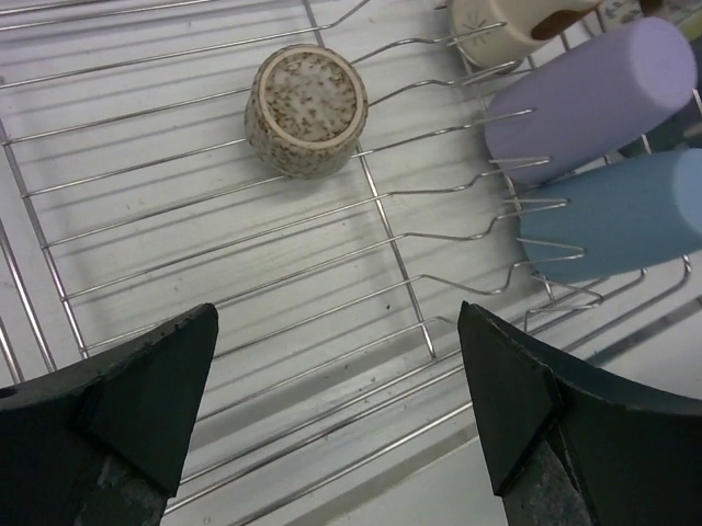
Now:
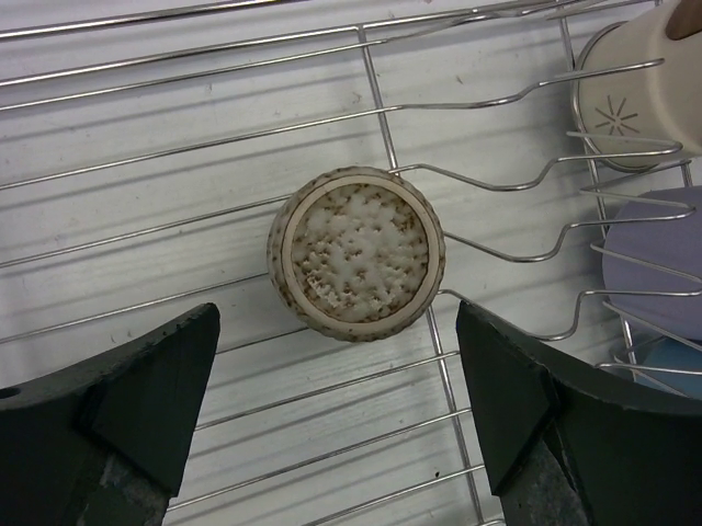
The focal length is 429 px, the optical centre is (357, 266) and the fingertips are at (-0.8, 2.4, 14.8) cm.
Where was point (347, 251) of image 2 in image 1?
[301, 98]
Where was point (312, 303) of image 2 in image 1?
[282, 129]
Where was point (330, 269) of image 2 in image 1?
[292, 109]
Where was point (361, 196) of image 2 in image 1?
[307, 62]
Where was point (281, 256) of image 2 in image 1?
[258, 98]
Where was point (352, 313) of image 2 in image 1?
[309, 136]
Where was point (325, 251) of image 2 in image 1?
[287, 98]
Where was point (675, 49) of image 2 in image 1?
out of view
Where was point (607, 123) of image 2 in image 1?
[471, 33]
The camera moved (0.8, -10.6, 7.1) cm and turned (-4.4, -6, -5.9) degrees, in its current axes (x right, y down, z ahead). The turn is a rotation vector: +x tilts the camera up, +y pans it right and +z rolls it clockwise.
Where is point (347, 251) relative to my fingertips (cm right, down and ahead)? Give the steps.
Match in image 1: (301, 98)
Lens distortion: small
Corrected for the turn = (301, 98) rotated by (4.4, 6, 5.9) degrees = (365, 57)
Disparity in y = 57 - 251 = -194 px
Pixels from centre = 57 - 266 = -209 px
Depth = (focal length × move down - pixels from centre × move ahead) / disparity = (429 × (-10.6) - (-209) × 7.1) / (-194) = (-4547.4 - (-1483.9)) / (-194) = -3063.5 / (-194) = 15.8 cm
Right of the camera = (x - centre x) × depth / focal length = (347 - 357) × 15.8 / 429 = -0.4 cm
Down from the camera = (y - centre y) × depth / focal length = (251 - 266) × 15.8 / 429 = -0.6 cm
From the fingertips = (right, down, depth) - fingertips = (-0.4, -0.6, 15.8) - (-0.8, 2.4, 14.8) = (0.4, -3.0, 1.0) cm
Between the fingers? no
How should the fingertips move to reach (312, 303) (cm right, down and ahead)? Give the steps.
Match in image 1: (282, 129)
Lens distortion: small
Corrected for the turn = (282, 129) rotated by (4.4, 6, 5.9) degrees = (342, 89)
Disparity in y = 89 - 303 = -214 px
Pixels from centre = 89 - 266 = -177 px
Depth = (focal length × move down - pixels from centre × move ahead) / disparity = (429 × (-10.6) - (-177) × 7.1) / (-214) = (-4547.4 - (-1256.7)) / (-214) = -3290.7 / (-214) = 15.4 cm
Right of the camera = (x - centre x) × depth / focal length = (312 - 357) × 15.4 / 429 = -1.6 cm
Down from the camera = (y - centre y) × depth / focal length = (303 - 266) × 15.4 / 429 = 1.3 cm
From the fingertips = (right, down, depth) - fingertips = (-1.6, 1.3, 15.4) - (-0.8, 2.4, 14.8) = (-0.8, -1.1, 0.6) cm
Between the fingers? maybe
